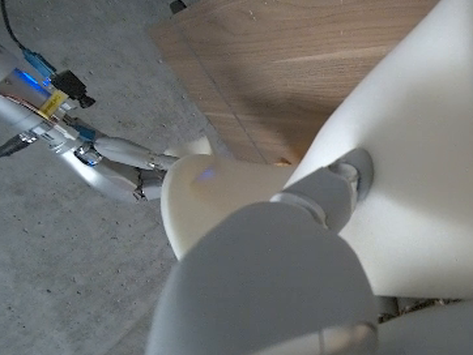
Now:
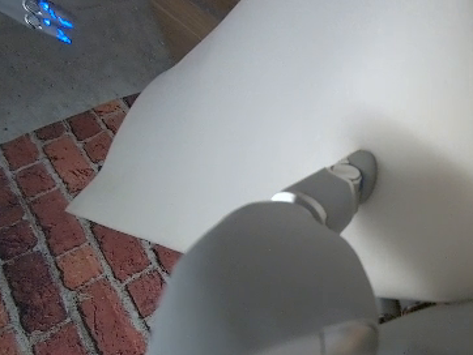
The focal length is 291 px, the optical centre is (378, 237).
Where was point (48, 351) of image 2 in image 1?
out of view
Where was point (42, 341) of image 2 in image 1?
out of view
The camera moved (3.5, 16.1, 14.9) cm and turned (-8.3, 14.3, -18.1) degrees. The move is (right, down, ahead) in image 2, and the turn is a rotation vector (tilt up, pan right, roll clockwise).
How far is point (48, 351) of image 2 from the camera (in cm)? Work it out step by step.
Same point in image 1: out of view, so can't triangulate
Estimated depth ≈ 47.3 cm
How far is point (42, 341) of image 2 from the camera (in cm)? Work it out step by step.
Same point in image 1: out of view, so can't triangulate
Estimated depth ≈ 48.1 cm
